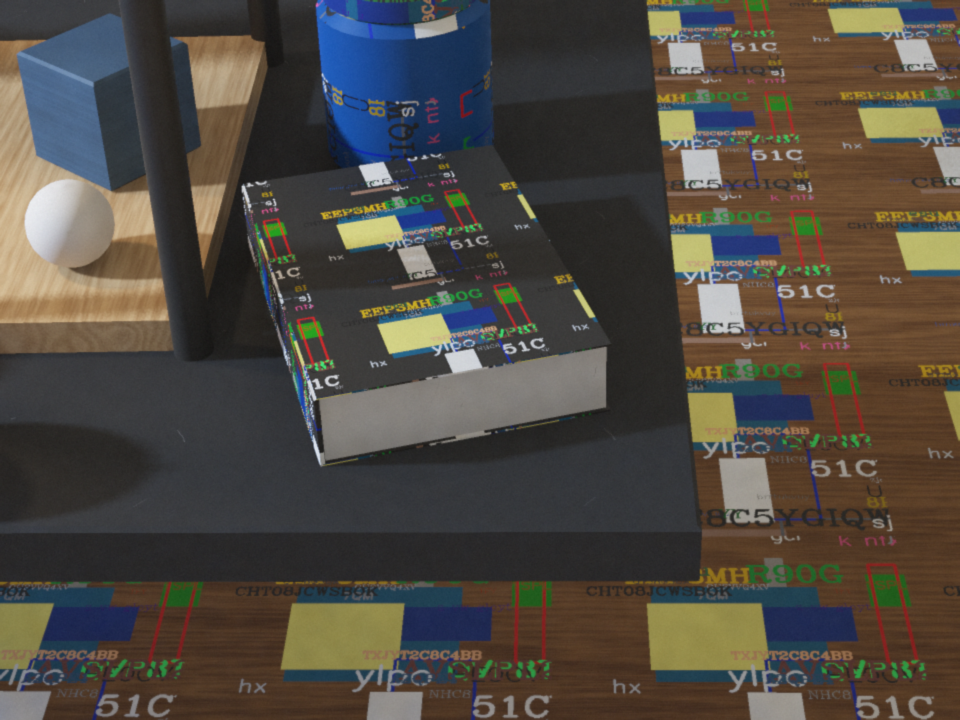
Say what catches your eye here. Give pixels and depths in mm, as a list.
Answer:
- ball (69, 223): 823 mm
- book (421, 304): 781 mm

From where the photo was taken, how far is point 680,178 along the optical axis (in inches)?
92.64

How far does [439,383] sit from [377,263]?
92mm

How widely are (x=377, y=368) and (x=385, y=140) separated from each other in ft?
0.689

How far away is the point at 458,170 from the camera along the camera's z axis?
2.882ft

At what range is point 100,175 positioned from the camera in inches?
35.71

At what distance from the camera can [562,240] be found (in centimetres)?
88.9

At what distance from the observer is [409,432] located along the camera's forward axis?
751 mm

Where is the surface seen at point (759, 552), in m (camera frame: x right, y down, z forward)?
(0.272, 0.187, 1.743)

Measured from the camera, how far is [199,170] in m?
0.925

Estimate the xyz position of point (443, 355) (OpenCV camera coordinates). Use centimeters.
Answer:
(-1.5, -0.2, 74.8)

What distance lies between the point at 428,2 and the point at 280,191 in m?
0.119

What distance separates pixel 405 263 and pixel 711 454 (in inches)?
43.56

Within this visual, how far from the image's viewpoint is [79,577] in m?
0.733

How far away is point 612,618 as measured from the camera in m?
1.673

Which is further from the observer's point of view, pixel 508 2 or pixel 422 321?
pixel 508 2

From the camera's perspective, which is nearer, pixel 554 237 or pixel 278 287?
pixel 278 287

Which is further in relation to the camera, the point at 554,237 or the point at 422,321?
the point at 554,237
